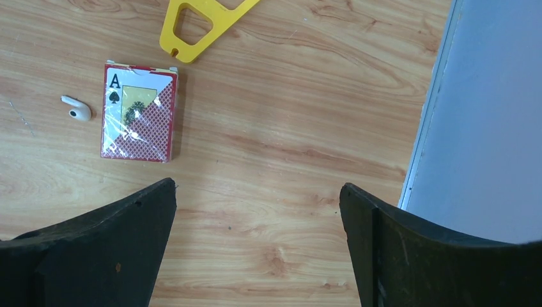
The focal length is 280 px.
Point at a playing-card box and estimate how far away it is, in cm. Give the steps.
Position in the image: (140, 93)
Edges: (134, 159), (141, 67)
Size in the image = √((141 - 134)² + (159 - 67)²) = 92 px
Real size ≈ 9.0 cm
Distance from the camera = focal length × real size / size in the image = 280 × 9.0 / 92 = 27.4 cm
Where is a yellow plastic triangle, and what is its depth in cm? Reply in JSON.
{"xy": [220, 16], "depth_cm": 27.8}
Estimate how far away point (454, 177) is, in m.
0.369
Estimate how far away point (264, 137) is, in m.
0.322
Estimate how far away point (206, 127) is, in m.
0.305
